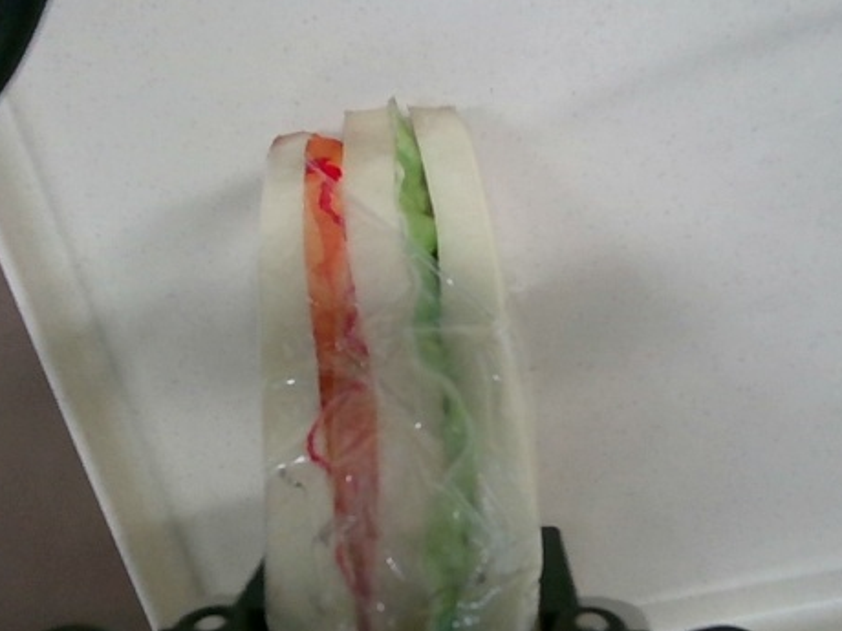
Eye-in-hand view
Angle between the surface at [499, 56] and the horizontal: 0°
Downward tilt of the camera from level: 75°
